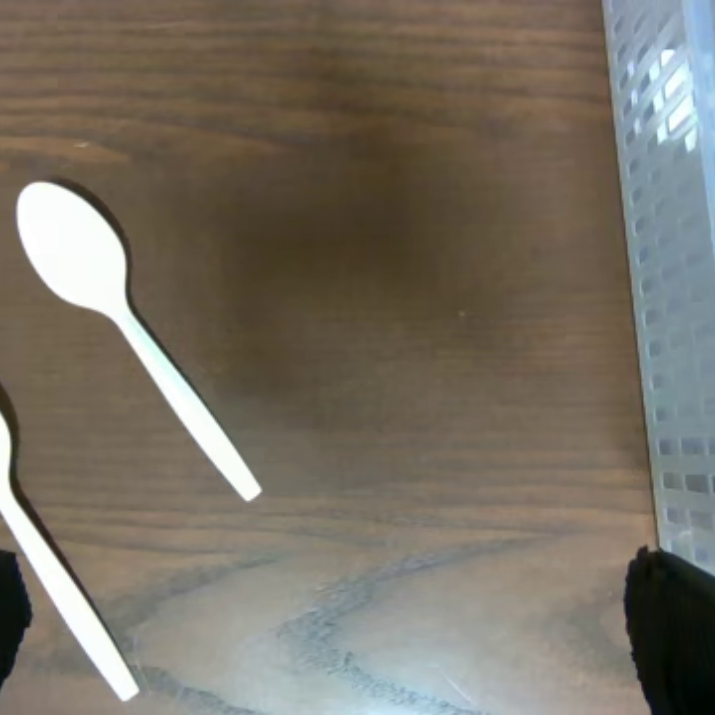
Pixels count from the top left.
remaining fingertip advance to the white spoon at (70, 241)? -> Approximately 21.6cm.
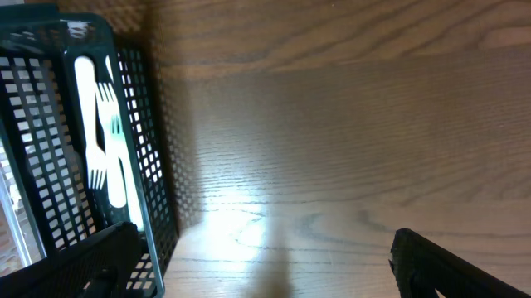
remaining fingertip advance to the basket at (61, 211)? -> Approximately 17.3cm.
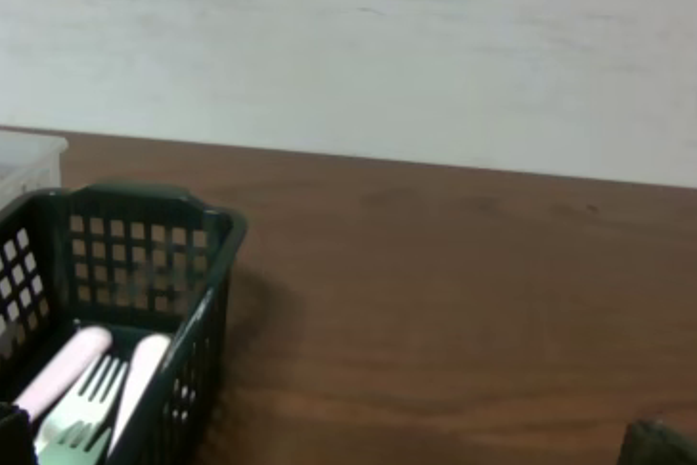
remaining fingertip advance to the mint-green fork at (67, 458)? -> Approximately 14.0cm.
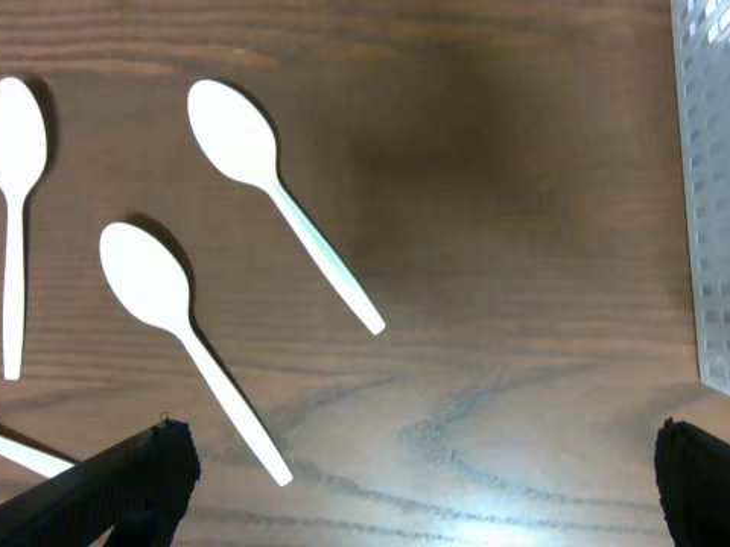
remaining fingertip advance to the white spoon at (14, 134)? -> Approximately 21.9cm.
